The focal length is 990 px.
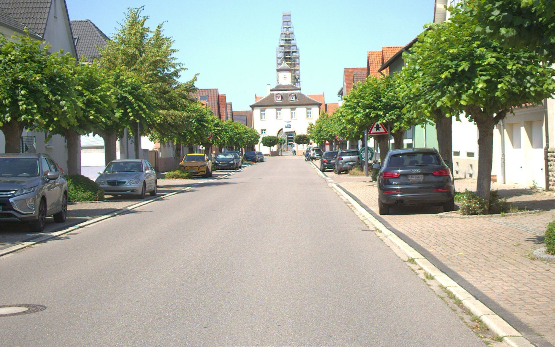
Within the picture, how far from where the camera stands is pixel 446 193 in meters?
23.2

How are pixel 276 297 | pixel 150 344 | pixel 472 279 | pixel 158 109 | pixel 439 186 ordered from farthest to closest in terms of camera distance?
pixel 158 109 → pixel 439 186 → pixel 472 279 → pixel 276 297 → pixel 150 344

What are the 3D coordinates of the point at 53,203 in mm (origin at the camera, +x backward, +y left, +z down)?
(-21056, 4734, 714)

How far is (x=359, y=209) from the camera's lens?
26.7m

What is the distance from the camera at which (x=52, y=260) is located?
15.1 m

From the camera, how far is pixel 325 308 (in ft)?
31.8

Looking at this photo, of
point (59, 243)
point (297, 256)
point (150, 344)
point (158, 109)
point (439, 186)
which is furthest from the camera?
point (158, 109)

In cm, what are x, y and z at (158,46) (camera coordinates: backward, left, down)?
(-4525, 535, -559)

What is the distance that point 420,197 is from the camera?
2334 cm

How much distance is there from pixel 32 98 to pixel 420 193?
9629mm

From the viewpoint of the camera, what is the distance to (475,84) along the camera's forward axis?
21111 mm

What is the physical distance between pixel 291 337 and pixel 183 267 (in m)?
4.93

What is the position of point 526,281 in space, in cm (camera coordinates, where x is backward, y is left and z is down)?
(-1145, -290, 128)

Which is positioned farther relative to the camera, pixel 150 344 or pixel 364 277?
pixel 364 277

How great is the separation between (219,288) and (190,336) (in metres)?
2.88

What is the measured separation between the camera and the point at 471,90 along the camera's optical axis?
20760mm

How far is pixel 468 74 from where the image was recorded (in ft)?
68.5

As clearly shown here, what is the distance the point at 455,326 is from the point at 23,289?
5.25 meters

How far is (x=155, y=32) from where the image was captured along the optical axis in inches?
1818

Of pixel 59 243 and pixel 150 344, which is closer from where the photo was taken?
pixel 150 344

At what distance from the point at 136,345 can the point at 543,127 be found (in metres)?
26.2

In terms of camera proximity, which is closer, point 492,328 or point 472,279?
point 492,328

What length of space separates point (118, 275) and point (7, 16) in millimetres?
26508
